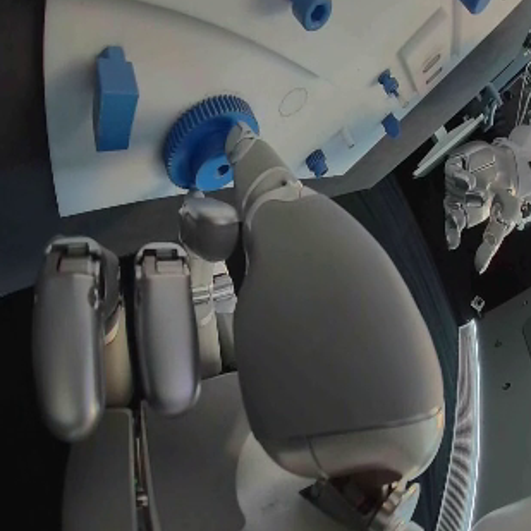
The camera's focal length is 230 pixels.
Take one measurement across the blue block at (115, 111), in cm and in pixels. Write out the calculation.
Real size ≈ 3.0 cm
Edge pixels: (115, 47), (115, 150)
Apparent size = 150 - 47 = 103 px
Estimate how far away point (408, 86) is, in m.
0.211
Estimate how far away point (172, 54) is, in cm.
7.9
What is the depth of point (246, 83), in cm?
11.4
